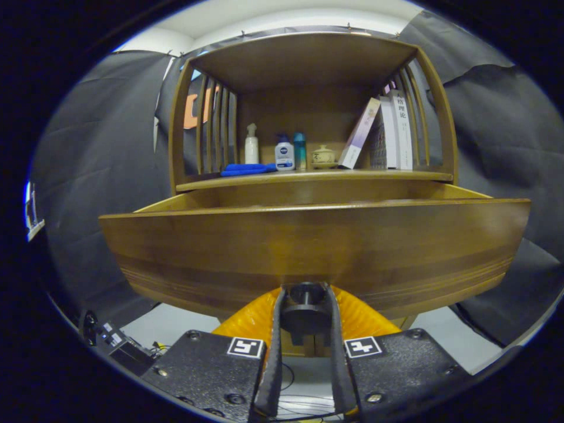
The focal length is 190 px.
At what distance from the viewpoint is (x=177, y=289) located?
18.1cm

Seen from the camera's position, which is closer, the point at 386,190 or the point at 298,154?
the point at 386,190

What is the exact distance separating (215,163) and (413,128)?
1.843 ft

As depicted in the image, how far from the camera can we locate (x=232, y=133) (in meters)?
0.609

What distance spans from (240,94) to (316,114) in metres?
0.313

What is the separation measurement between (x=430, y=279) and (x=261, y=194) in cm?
32.0

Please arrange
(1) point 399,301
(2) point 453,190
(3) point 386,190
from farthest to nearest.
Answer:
(3) point 386,190, (2) point 453,190, (1) point 399,301

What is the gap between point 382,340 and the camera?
0.053 metres

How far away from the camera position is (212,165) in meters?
0.494

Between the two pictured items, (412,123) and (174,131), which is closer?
(174,131)

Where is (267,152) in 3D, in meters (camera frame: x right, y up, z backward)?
(-0.057, 0.237, -0.635)

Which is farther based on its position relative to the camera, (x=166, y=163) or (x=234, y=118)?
(x=166, y=163)

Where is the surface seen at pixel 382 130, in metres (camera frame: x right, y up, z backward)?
(0.263, 0.258, -0.413)

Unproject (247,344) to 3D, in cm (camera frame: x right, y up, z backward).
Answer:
(-1.9, -6.8, -6.3)

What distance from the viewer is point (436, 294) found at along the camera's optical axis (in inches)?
5.22

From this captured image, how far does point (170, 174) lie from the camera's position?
1.111ft

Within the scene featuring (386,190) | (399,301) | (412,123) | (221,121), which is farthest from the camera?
(221,121)

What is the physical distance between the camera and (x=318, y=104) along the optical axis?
55.3cm

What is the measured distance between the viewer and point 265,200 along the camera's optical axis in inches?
14.49

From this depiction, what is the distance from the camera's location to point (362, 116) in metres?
0.403

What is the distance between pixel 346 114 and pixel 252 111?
13.28 inches

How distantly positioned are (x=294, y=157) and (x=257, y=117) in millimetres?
228

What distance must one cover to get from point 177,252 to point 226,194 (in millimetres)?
234
